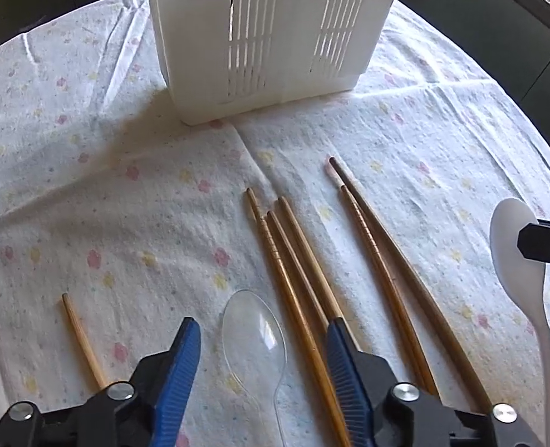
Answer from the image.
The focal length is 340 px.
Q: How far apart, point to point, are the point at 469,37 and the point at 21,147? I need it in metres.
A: Approximately 0.689 metres
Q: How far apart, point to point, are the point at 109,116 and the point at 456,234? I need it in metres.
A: Approximately 0.236 metres
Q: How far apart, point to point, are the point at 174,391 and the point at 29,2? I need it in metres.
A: Approximately 1.804 metres
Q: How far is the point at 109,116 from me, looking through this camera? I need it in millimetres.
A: Approximately 203 millimetres
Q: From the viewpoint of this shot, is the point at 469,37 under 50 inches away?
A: Yes
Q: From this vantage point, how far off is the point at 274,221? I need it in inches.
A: Approximately 7.0 inches
